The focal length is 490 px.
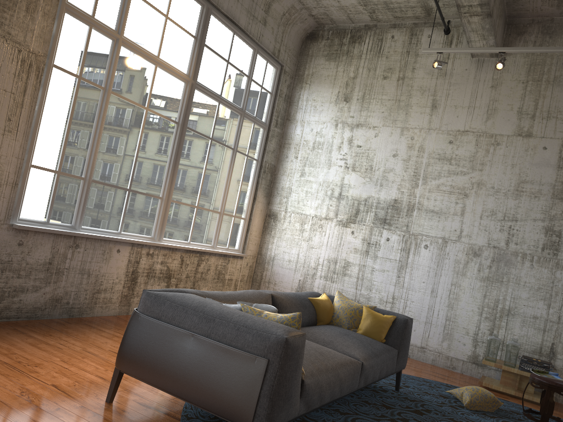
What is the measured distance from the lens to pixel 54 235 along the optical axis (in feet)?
16.9

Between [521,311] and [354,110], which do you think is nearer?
[521,311]

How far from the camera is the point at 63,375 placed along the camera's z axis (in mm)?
3734

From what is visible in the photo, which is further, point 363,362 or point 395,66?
point 395,66

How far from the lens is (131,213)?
614cm

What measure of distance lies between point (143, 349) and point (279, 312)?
158cm

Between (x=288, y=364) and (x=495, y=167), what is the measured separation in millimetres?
5502

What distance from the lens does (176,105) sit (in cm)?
651

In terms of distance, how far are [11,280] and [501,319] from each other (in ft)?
20.1

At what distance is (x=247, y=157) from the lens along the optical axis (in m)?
8.13

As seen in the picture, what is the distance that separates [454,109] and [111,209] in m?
5.21

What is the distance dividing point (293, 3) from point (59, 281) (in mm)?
5733

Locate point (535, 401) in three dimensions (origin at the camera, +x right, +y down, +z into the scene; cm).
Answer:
(312, 215, 599)

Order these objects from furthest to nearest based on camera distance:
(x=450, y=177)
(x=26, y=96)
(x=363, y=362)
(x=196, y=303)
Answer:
1. (x=450, y=177)
2. (x=26, y=96)
3. (x=363, y=362)
4. (x=196, y=303)

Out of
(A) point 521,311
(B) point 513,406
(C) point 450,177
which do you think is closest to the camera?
(B) point 513,406

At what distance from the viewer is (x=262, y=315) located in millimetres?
3283

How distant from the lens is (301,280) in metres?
8.33

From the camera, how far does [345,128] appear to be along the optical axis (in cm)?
829

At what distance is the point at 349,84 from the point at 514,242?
12.2 ft

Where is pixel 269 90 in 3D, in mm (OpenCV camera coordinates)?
(-204, -2343, 8404)

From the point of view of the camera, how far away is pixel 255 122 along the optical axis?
8170 millimetres

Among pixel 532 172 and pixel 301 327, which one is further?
pixel 532 172

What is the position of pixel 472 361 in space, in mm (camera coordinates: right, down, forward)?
(2718, 1923, 6933)
